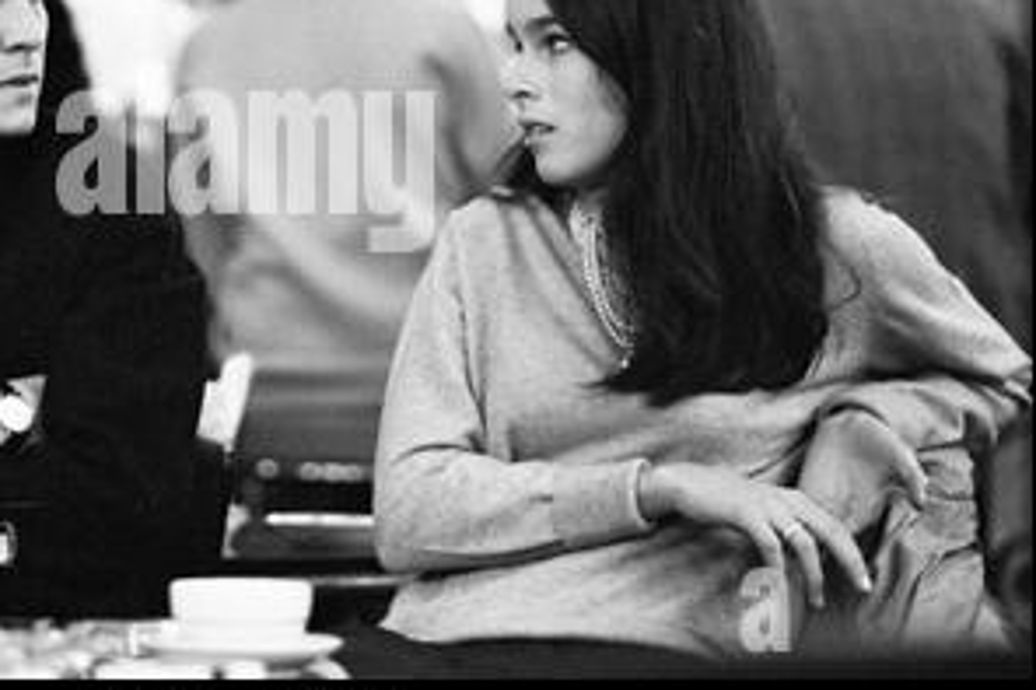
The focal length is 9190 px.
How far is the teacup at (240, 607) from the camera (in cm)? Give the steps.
Edges: (169, 605), (312, 609)
Actual size ~ 9.0 cm
Size in the image = sqrt((312 - 169)**2 + (609 - 605)**2) = 143 px
Depth = focal length * actual size / size in the image = 9190 * 9.0 / 143 = 578.4 cm
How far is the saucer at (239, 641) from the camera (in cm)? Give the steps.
Edges: (138, 636), (340, 648)
Actual size ~ 12.7 cm
Size in the image = sqrt((340 - 138)**2 + (648 - 636)**2) = 202 px
Depth = focal length * actual size / size in the image = 9190 * 12.7 / 202 = 577.8 cm
